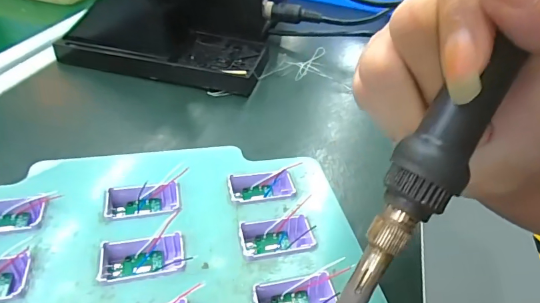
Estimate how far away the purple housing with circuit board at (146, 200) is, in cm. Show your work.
Edge pixels: (104, 205), (180, 196)
Actual size ≈ 3.6 cm
Apparent size = √((180 − 104)² + (205 − 196)²) = 77 px
Focal length ≈ 400 px
Distance = focal length × actual size ÷ apparent size = 400 × 3.6 ÷ 77 = 18.7 cm
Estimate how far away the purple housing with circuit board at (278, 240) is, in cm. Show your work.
Edge pixels: (240, 239), (313, 227)
Actual size ≈ 3.3 cm
Apparent size = √((313 − 240)² + (239 − 227)²) = 74 px
Distance = focal length × actual size ÷ apparent size = 400 × 3.3 ÷ 74 = 17.8 cm
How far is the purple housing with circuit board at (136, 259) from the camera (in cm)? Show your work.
Edge pixels: (98, 269), (188, 257)
Actual size ≈ 3.7 cm
Apparent size = √((188 − 98)² + (269 − 257)²) = 91 px
Distance = focal length × actual size ÷ apparent size = 400 × 3.7 ÷ 91 = 16.3 cm
